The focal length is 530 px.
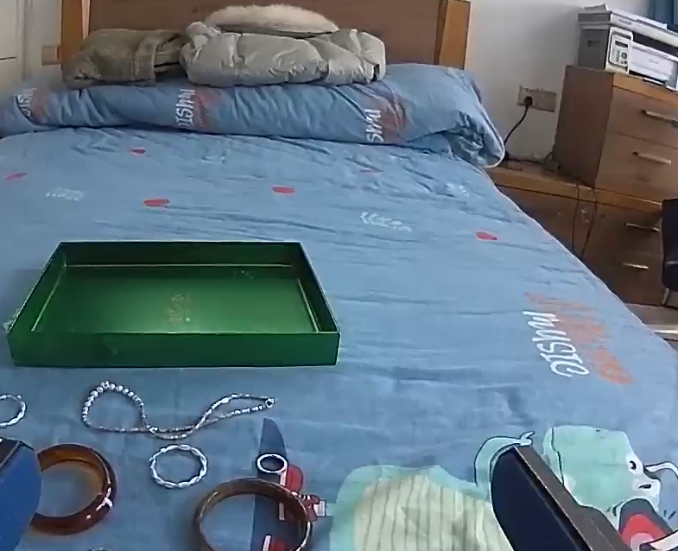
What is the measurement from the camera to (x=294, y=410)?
1.366ft

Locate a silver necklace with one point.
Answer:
[153, 430]

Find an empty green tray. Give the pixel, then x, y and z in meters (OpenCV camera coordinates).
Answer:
(174, 302), at (-0.175, 0.029, 0.550)

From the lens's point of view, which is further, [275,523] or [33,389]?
[33,389]

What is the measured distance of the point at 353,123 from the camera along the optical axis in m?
1.49

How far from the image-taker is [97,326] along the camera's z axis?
0.49m

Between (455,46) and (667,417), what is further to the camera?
(455,46)

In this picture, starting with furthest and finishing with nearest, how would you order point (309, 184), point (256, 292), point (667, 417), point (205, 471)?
point (309, 184), point (256, 292), point (667, 417), point (205, 471)

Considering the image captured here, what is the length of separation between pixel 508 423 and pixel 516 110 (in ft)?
6.14

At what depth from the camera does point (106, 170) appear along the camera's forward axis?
102.1 centimetres

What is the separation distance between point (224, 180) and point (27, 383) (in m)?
0.68

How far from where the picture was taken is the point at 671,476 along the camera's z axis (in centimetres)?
37.5

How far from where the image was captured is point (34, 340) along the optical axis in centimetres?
40.4

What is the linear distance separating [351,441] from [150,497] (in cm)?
15.6

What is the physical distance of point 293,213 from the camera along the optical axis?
0.87 meters

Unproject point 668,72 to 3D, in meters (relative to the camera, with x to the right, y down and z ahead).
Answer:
(1.301, -0.774, 1.666)

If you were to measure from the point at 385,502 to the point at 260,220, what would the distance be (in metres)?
0.57

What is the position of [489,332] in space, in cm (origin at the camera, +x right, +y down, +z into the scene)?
(16.9, 6.3, 57.9)

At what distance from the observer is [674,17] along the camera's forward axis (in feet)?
5.66
